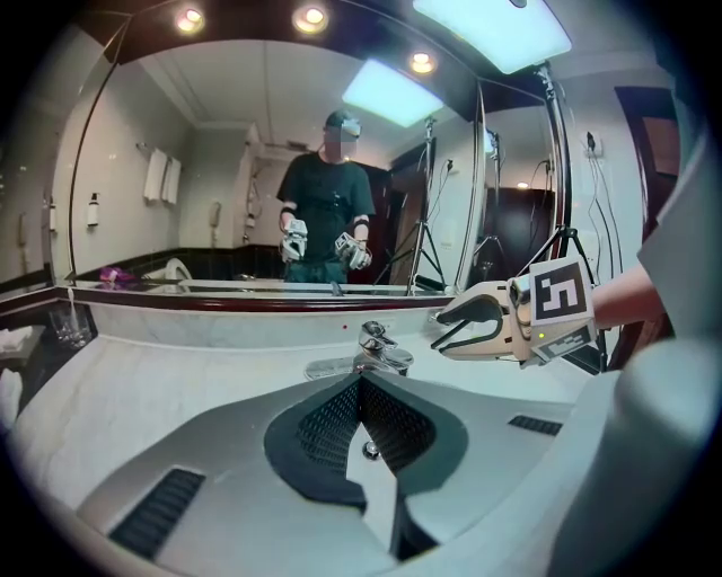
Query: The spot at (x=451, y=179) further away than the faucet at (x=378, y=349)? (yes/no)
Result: Yes.
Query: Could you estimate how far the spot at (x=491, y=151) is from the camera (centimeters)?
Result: 64.7 centimeters.
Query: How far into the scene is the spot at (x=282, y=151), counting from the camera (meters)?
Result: 1.607 meters.
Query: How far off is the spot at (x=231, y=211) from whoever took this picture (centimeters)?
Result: 130.0 centimeters.
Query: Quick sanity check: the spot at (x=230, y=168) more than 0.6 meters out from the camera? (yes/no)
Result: Yes.
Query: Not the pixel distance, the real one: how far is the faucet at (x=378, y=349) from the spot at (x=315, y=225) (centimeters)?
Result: 76.7 centimeters.
